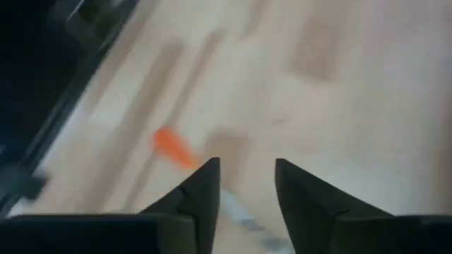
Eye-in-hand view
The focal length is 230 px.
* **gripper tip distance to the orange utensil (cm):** 12.0
